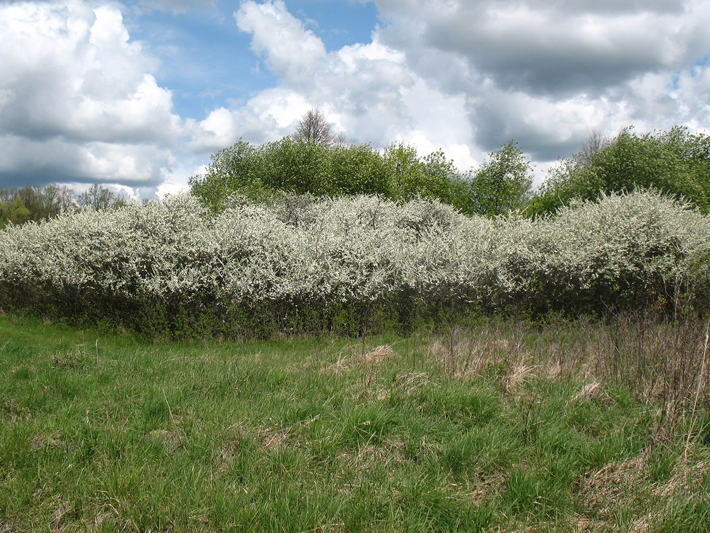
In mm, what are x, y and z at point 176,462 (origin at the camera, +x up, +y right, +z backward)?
(-1397, -1275, -3397)

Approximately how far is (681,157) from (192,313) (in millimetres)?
38263

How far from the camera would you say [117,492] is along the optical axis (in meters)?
3.03

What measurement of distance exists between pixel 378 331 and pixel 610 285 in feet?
18.2

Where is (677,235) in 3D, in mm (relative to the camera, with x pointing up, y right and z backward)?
(701, 7327, -10559)

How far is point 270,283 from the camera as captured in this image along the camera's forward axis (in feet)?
33.4

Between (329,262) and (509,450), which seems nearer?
(509,450)

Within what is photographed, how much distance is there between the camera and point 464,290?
34.7ft

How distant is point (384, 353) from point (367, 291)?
11.0 ft

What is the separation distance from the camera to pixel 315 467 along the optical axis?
11.2 ft

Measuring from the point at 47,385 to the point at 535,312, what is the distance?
938cm

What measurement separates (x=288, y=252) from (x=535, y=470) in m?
8.03

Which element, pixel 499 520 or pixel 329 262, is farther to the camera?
pixel 329 262

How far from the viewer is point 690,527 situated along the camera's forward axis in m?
2.69

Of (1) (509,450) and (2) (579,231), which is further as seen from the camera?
(2) (579,231)

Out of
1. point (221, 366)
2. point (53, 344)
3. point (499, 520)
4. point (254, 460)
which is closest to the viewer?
point (499, 520)

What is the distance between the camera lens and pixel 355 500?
2.98 meters

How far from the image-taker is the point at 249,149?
3709 cm

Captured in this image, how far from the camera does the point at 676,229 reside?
10.7 meters

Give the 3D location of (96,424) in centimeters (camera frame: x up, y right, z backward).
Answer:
(-134, -218, -404)

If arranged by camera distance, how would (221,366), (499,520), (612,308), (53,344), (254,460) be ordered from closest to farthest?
(499,520)
(254,460)
(221,366)
(53,344)
(612,308)

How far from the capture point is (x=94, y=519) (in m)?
2.86

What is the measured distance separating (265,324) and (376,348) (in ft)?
10.8
